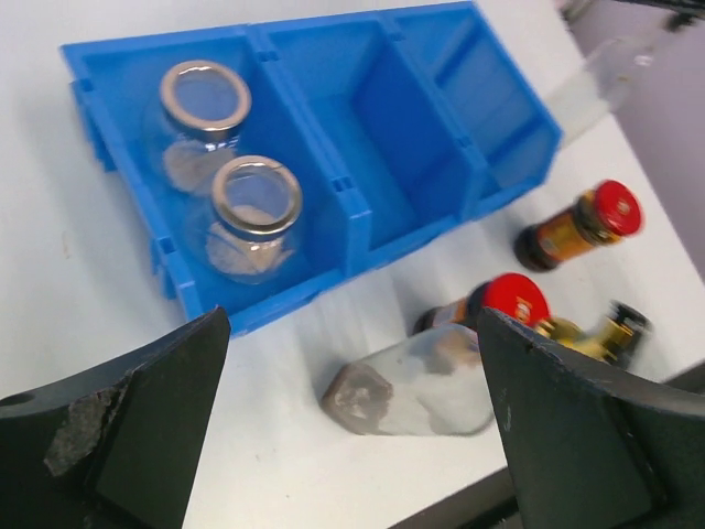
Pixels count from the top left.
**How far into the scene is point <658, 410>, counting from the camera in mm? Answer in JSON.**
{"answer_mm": 60}

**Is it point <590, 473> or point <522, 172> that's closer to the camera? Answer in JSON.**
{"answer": "point <590, 473>"}

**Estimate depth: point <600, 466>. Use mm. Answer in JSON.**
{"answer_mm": 74}

